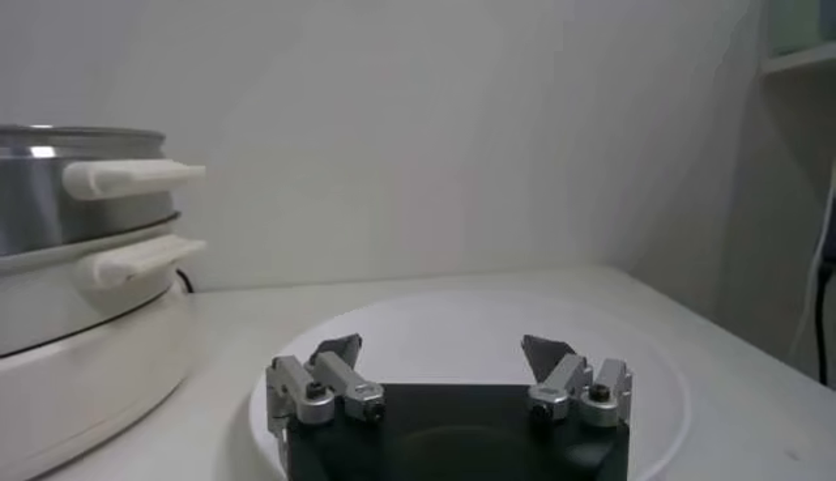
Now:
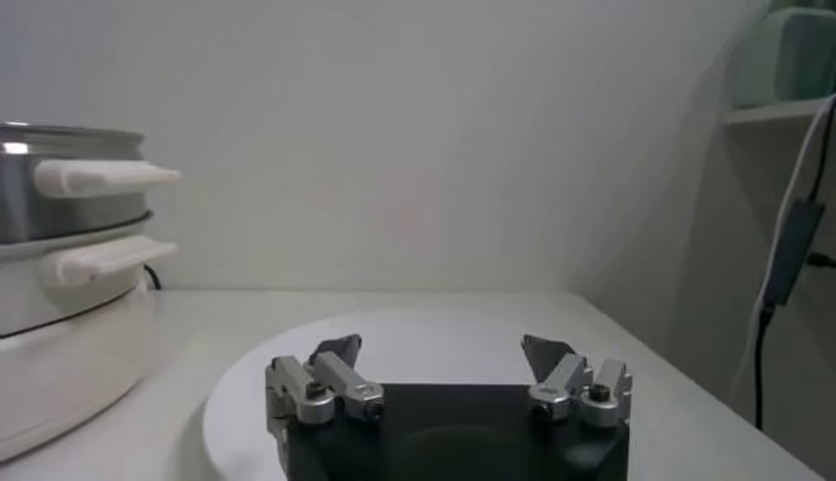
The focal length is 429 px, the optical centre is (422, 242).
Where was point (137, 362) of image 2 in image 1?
[178, 362]
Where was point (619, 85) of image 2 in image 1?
[645, 44]
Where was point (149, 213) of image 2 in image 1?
[177, 213]
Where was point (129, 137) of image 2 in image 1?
[150, 137]
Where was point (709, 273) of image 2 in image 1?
[754, 235]
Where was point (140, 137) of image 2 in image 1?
[161, 137]
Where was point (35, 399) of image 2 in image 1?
[85, 402]
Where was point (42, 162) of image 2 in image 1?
[69, 165]
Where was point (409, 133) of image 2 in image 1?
[428, 114]
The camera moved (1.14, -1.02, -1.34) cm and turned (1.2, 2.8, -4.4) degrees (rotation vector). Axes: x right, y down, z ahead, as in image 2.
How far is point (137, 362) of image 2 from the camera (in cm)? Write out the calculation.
Same point in image 1: (178, 362)
Lens distortion: small
With the camera's turn undone = (178, 362) rotated by (-1.2, -2.8, 4.4) degrees = (139, 355)
Shift in y = 355 - 362 = -7 px, too small to triangulate
Estimated depth ~ 37.6 cm
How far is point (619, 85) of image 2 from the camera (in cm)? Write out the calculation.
Same point in image 1: (645, 44)
Lens distortion: small
With the camera's turn undone = (645, 44) rotated by (-1.2, -2.8, 4.4) degrees = (631, 76)
Shift in x = 631 - 619 = 12 px
Pixels from centre = 631 - 422 = 209 px
Depth = (focal length * move right - pixels from centre * move ahead) / shift = (429 * 1.14 - 209 * (-1.34)) / 12 = (489.06 - (-280.06)) / 12 = 769.12 / 12 = 64.1 cm
